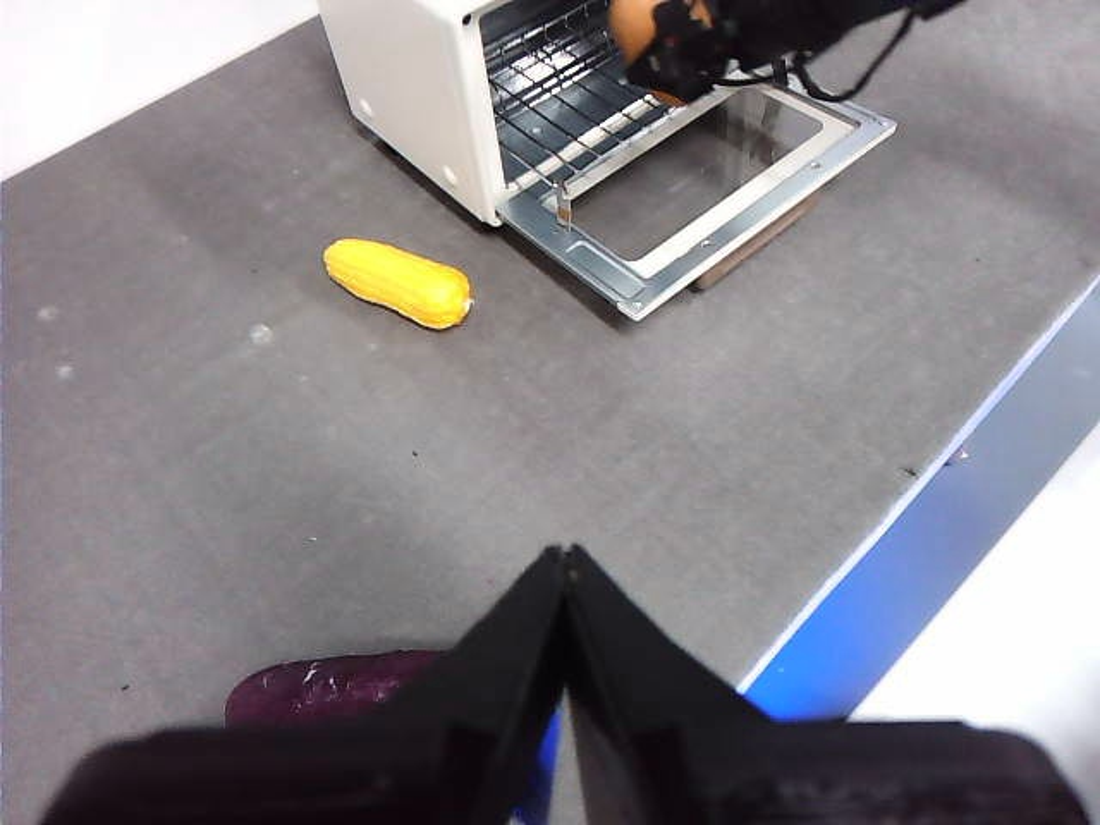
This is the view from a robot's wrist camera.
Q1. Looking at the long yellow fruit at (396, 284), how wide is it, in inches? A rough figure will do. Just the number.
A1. 2

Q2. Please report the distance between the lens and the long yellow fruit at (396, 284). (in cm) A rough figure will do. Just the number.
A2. 58

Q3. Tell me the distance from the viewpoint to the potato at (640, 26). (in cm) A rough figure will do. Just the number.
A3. 49

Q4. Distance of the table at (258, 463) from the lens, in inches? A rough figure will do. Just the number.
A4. 21

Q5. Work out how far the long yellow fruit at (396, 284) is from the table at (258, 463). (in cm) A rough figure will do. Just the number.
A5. 16

